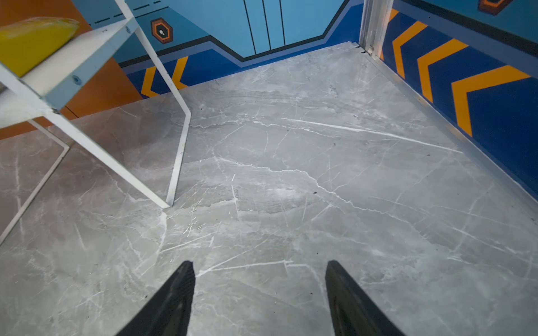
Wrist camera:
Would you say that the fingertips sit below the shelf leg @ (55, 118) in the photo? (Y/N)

Y.

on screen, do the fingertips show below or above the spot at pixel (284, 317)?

Above.

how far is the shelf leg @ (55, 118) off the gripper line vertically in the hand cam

Up: 5.2 cm.

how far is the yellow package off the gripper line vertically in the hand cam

Up: 11.2 cm.

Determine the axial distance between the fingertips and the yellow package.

19.0 cm.

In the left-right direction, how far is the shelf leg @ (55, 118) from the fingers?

Left: 16.4 cm.

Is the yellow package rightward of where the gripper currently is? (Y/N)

N.

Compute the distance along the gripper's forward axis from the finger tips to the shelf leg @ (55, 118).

8.2 cm.

